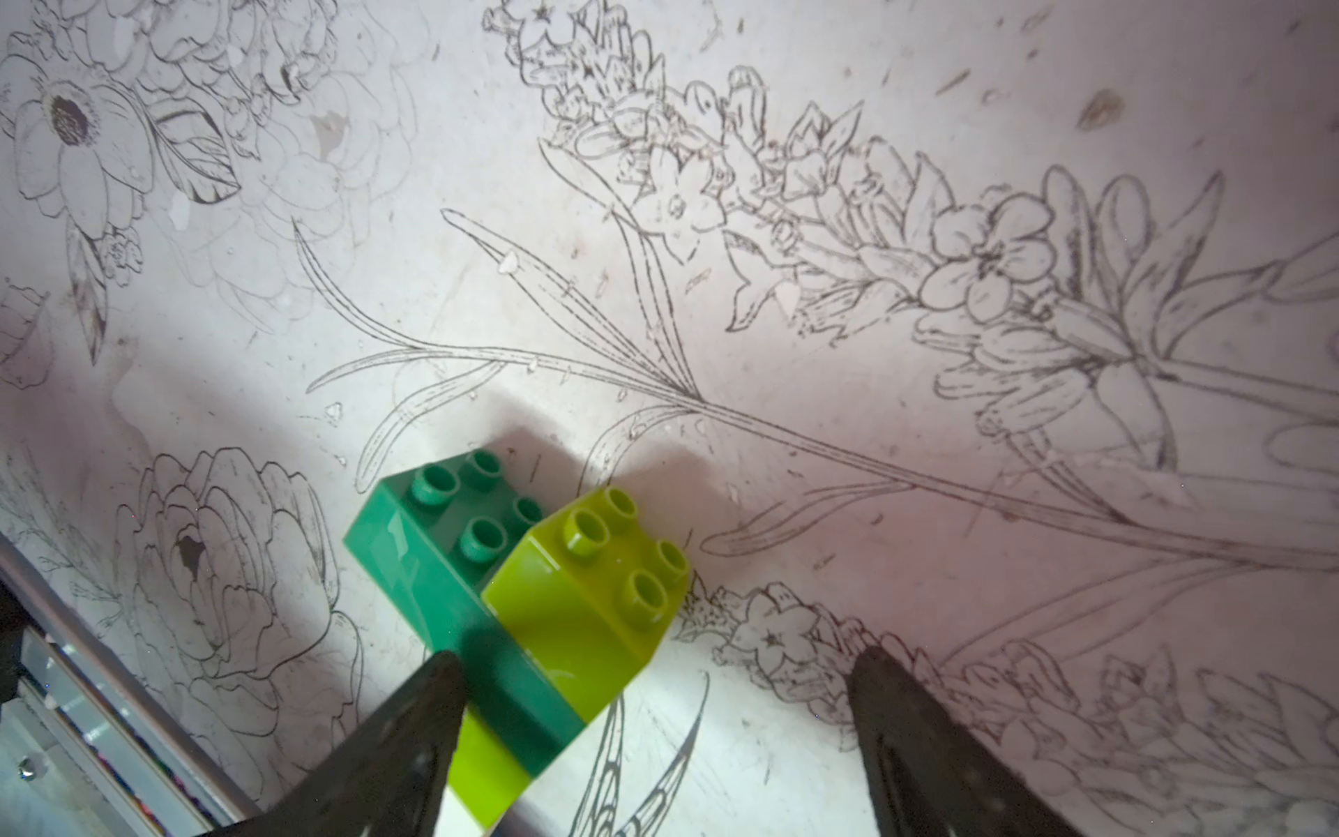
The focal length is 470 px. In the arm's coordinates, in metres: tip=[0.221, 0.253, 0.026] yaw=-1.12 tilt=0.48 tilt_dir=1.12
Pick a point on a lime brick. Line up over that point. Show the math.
Lime brick: pixel (600, 600)
Spot straight below the gripper: (687, 624)
Offset right in the image ≈ -0.009 m
Offset up in the image ≈ 0.018 m
Image right, in the arm's axes = (cos(yaw), sin(yaw)) = (cos(-1.12), sin(-1.12)) = (0.436, -0.900)
Image up, in the arm's axes = (-sin(yaw), cos(yaw)) = (0.900, 0.436)
Move = offset right × image right + offset up × image up = -0.009 × (0.436, -0.900) + 0.018 × (0.900, 0.436) = (0.012, 0.016) m
New position = tip + move = (0.221, 0.253) + (0.012, 0.016) = (0.233, 0.269) m
Length of the move = √(0.012² + 0.016²) = 0.02000 m
Already lined up (within 0.02 m)? 0.02000 ≥ 0.02, so no
